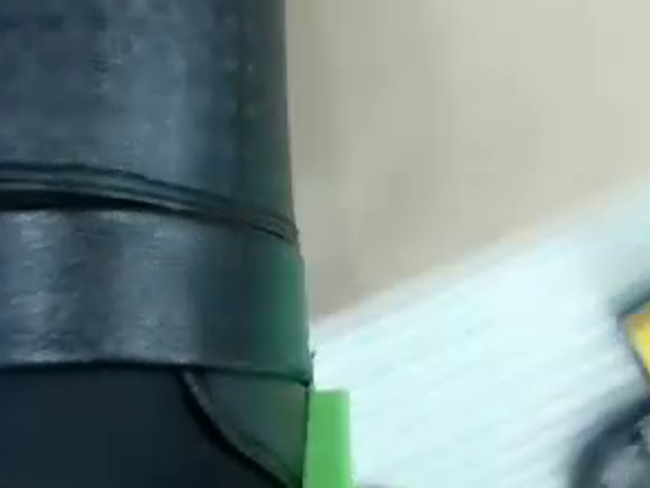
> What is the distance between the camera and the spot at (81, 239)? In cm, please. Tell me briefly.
Looks like 9.5 cm.
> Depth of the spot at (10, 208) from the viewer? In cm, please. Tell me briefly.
9.4 cm or so.
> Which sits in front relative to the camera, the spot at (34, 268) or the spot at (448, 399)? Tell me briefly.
The spot at (34, 268) is in front.
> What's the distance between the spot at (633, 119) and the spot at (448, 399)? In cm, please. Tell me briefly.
It comes to 30.2 cm.
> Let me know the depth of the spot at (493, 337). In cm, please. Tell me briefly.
The camera is 49.4 cm from the spot at (493, 337).
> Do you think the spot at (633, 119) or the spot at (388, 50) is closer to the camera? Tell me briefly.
The spot at (388, 50), it seems.
